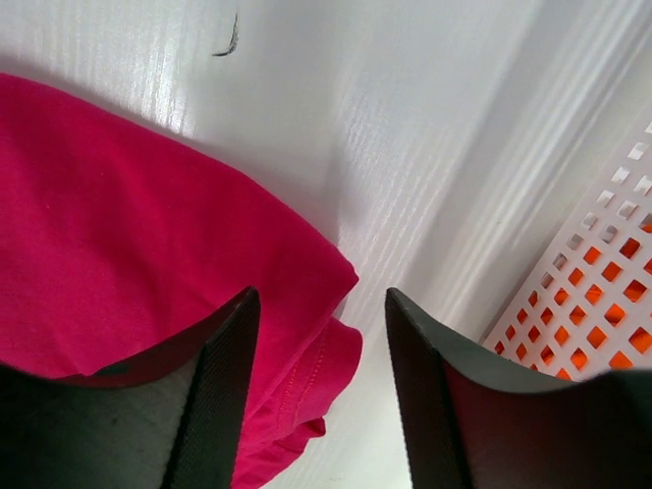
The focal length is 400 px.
Q1. What's the range from the camera to the spot at (588, 46) in centimetres? Reply in plain English.
A1. Roughly 15.5 cm from the viewpoint.

Q2. How much further from the camera does the spot at (189, 175) appear to be than the spot at (224, 439) in centimetres? Reply in plain English.
A2. Around 3.8 cm deeper.

Q3. the spot at (487, 352) vs the spot at (426, 193), which is further away
Reply in plain English.
A3. The spot at (426, 193) is the farther one.

Q4. What's the difference between how far the spot at (513, 292) is and how far the spot at (594, 161) is from the camera in centimetres? Reply in plain English.
A4. 3.1 cm, approximately.

Q5. Checking: how far is the spot at (588, 46) from the spot at (224, 439) in centimetres? Reply in plain English.
A5. roughly 18.9 cm

